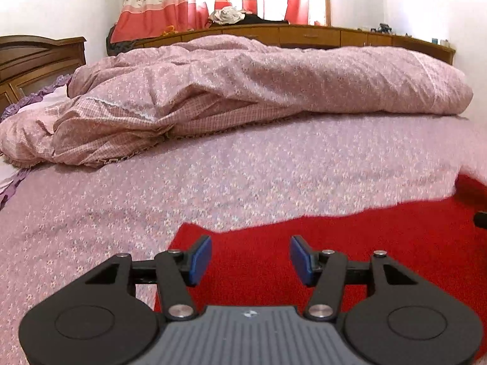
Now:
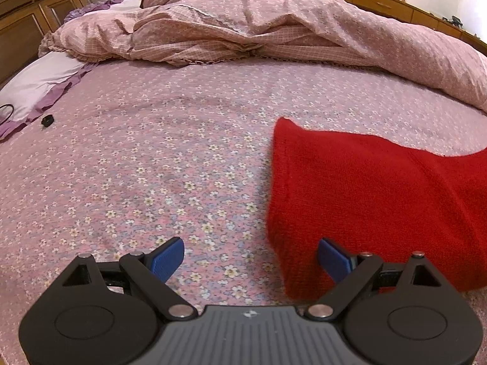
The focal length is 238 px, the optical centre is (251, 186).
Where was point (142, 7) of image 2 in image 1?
[68, 96]
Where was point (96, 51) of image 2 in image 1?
[26, 157]
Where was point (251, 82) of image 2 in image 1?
[162, 176]
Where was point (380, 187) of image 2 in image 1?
hidden
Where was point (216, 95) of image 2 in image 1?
[123, 205]
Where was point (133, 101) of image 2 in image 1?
[52, 221]
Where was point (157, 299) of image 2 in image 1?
on the gripper
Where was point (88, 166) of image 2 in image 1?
[20, 302]
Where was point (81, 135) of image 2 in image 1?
[13, 264]
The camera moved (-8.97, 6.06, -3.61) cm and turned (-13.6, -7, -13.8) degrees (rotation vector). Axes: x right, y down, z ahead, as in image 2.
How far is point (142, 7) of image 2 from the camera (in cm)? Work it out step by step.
In image 1: (68, 96)
Lens distortion: too large to triangulate
Depth ≈ 73.5 cm
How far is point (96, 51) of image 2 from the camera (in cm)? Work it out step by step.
In image 1: (26, 157)
Lens distortion: too large to triangulate
Depth ≈ 52.4 cm
